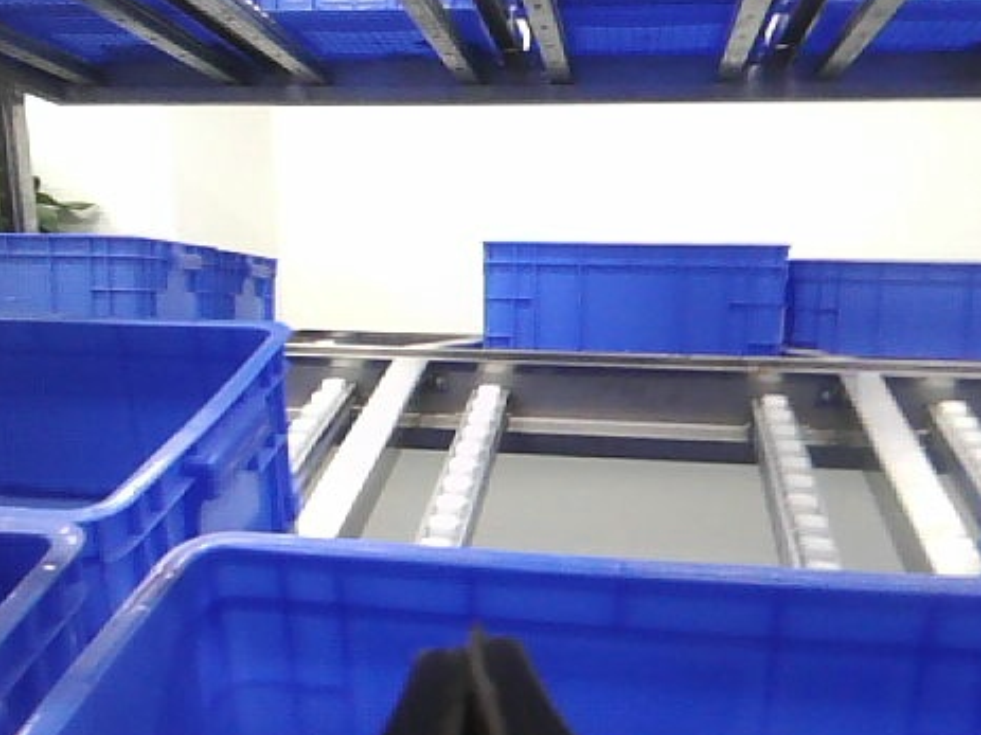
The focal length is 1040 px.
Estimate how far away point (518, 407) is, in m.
1.12
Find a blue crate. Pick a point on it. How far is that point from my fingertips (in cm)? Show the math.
Where the fingertips would meet: pixel (469, 721), depth: about 11.7 cm
Blue crate: pixel (594, 297), depth: about 142.1 cm
Forward = object depth - fingertip depth = 142.1 - 11.7 = 130.4 cm
Right of the fingertips: about 17.8 cm
Down from the fingertips: about -22.7 cm
Straight-line distance = sqrt(forward^2 + right^2 + down^2) = sqrt(130.4^2 + 17.8^2 + (-22.7)^2) = 133.6 cm
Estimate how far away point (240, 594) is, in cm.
50.3
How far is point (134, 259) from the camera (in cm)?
153.5
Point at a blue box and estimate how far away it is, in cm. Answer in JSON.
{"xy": [933, 727], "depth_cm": 47.0}
